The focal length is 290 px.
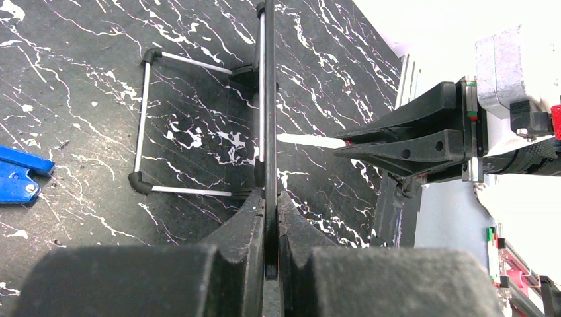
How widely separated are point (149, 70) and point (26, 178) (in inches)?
6.07

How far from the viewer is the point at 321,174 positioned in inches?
16.93

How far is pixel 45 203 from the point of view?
0.226 m

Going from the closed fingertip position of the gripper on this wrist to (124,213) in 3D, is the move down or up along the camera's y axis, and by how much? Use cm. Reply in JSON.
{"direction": "down", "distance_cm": 3.0}

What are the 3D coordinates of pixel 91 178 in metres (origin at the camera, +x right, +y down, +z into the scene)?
(-0.162, 0.015, 0.250)

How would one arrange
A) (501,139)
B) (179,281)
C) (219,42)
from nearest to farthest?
(179,281) < (501,139) < (219,42)

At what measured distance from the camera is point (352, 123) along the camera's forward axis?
1.687 feet

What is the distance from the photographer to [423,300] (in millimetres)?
29

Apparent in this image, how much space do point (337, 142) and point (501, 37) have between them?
156 millimetres

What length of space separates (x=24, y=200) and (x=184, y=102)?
0.170 meters

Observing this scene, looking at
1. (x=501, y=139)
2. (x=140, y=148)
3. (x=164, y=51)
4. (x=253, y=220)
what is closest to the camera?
(x=253, y=220)

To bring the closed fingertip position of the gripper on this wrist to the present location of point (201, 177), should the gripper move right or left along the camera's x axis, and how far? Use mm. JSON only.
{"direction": "left", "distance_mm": 79}

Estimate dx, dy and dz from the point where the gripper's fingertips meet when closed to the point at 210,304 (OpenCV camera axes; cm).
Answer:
(-0.6, 0.0, -11.5)

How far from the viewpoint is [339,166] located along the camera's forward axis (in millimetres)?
461

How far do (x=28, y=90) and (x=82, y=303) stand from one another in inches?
11.48

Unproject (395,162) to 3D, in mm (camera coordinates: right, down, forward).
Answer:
(114, 1, 269)

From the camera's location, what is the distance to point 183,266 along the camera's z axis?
32 mm

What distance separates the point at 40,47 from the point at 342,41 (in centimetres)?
48.6

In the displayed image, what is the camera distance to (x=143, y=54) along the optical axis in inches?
12.16

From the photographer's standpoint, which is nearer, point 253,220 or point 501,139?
point 253,220

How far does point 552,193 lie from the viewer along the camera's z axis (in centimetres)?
81.3

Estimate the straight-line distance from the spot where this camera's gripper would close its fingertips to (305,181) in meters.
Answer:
0.260

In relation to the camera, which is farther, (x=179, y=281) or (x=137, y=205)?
(x=137, y=205)

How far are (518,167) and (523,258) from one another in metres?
0.823

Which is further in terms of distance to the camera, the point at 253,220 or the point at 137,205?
the point at 137,205

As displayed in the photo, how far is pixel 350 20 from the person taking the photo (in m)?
0.610

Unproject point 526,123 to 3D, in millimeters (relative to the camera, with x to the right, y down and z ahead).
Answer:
(132, -20, 148)
